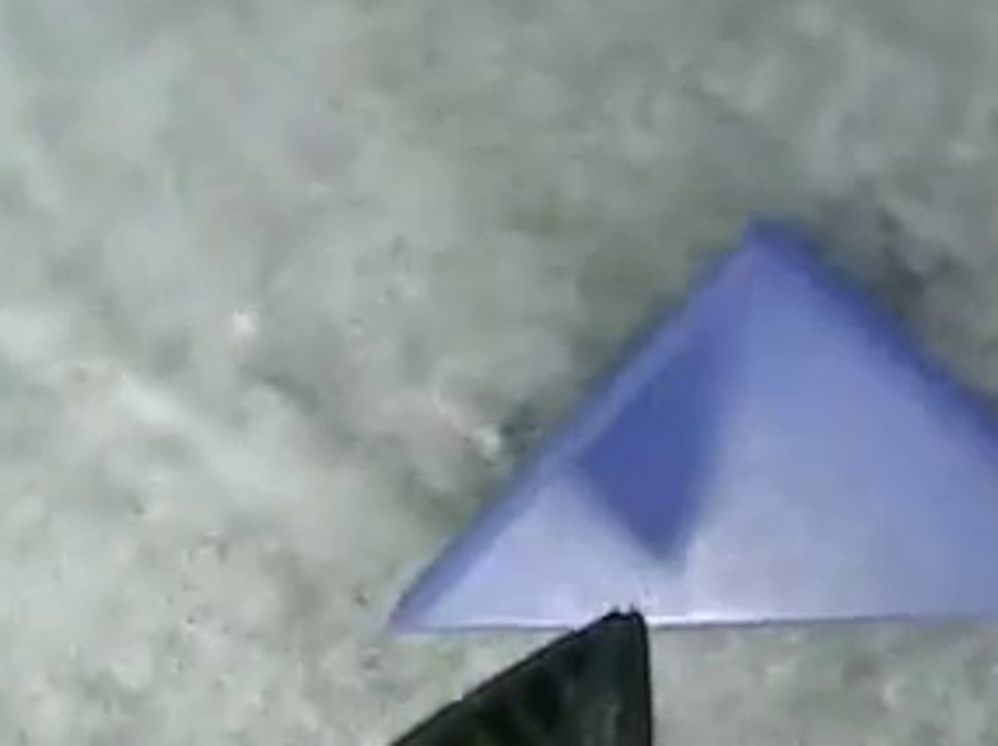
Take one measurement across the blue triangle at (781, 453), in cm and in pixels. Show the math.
Actual size: about 3.4 cm
Edge pixels: (777, 225), (784, 621)
Apparent size = sqrt((784 - 777)^2 + (621 - 225)^2) = 396 px
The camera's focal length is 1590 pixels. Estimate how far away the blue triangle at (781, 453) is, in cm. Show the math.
Depth = focal length * actual size / apparent size = 1590 * 3.4 / 396 = 13.7 cm
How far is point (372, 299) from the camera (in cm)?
13.3
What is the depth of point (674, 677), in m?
0.148
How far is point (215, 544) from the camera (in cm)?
14.5
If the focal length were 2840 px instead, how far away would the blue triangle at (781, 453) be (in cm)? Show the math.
Depth = focal length * actual size / apparent size = 2840 * 3.4 / 396 = 24.4 cm
